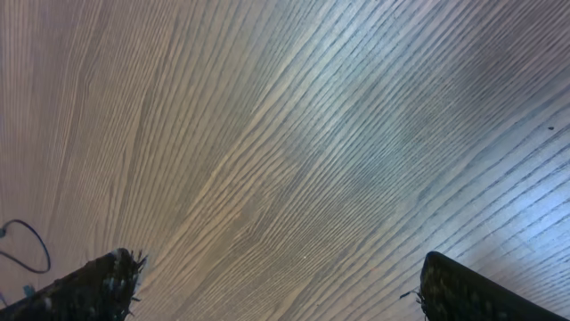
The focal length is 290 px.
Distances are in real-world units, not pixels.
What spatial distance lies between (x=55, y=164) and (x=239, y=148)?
13.93 inches

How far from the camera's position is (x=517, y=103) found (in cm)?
20.4

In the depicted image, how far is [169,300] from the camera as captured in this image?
45.9 centimetres

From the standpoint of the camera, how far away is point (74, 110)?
1.309ft

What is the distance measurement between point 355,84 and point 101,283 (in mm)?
222

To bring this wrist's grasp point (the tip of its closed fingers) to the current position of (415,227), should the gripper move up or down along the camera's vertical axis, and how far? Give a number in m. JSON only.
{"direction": "down", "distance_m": 0.028}

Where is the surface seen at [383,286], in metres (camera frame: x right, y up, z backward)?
(0.104, -0.131, -0.296)

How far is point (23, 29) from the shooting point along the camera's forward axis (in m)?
0.39

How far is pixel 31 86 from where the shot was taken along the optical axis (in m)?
0.42

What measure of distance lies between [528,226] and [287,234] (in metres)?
0.21

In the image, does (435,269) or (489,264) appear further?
(489,264)

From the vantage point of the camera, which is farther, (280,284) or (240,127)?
(280,284)

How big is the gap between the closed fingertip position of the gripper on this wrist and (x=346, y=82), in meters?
0.19

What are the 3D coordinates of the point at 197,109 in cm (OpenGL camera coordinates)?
(-9.3, 5.5, -31.6)

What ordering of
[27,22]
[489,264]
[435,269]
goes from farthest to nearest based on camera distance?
1. [27,22]
2. [489,264]
3. [435,269]

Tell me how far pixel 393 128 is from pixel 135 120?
300mm

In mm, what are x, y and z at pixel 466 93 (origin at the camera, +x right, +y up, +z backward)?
(137, 49, -214)

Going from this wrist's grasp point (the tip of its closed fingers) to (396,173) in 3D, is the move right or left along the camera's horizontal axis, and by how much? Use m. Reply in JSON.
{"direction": "right", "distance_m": 0.101}

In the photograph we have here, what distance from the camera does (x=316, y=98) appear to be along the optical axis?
0.26 m

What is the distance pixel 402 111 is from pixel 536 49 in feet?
0.30

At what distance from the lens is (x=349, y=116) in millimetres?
254

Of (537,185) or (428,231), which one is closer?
(537,185)

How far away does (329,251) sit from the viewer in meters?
0.31

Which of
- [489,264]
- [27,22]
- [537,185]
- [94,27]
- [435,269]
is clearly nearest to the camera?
[435,269]

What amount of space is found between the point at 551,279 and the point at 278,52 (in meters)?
0.30

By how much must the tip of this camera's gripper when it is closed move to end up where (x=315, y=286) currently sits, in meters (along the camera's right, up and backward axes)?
(0.039, -0.112, -0.237)

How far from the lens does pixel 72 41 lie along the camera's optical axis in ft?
1.17
